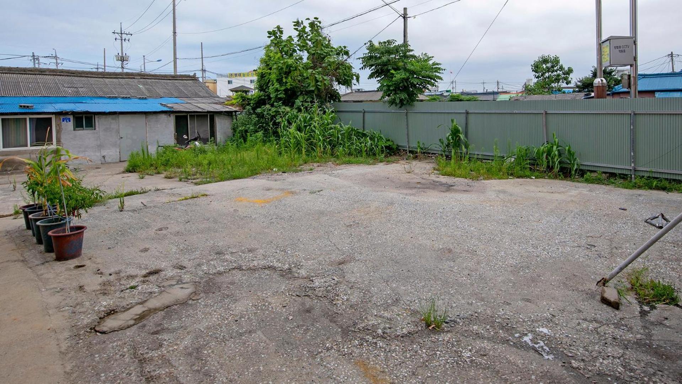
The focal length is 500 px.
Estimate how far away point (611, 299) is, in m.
4.551
